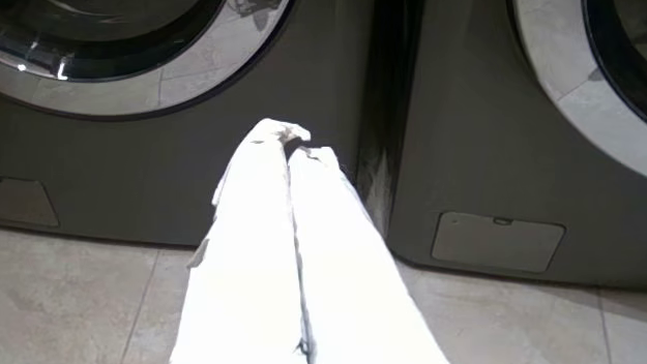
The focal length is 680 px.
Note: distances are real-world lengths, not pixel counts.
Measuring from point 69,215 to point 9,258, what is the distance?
0.463ft

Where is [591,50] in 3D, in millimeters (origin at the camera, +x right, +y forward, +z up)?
(271, 747, 136)

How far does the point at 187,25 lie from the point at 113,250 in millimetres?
461

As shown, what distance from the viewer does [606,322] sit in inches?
40.35

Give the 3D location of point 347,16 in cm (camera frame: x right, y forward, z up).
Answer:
(2.3, 76.3, 18.4)

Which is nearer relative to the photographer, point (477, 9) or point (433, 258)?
point (477, 9)

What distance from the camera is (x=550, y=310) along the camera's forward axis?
40.68 inches

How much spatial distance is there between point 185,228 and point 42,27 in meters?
0.375

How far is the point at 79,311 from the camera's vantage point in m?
0.993

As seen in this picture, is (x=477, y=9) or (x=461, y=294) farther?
(x=461, y=294)

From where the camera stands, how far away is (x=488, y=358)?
0.977m

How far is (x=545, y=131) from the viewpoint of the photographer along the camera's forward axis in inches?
32.98

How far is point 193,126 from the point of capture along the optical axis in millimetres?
870

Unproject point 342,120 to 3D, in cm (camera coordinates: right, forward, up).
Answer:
(2.0, 87.2, 7.9)

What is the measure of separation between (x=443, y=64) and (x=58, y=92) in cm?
46.7

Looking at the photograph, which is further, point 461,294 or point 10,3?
point 461,294

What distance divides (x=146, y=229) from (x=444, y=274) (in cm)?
46.2

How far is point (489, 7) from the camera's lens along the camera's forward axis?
0.725m

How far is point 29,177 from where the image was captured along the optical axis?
957 mm

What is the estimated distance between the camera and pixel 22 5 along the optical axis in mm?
758

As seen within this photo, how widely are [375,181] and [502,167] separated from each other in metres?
0.204
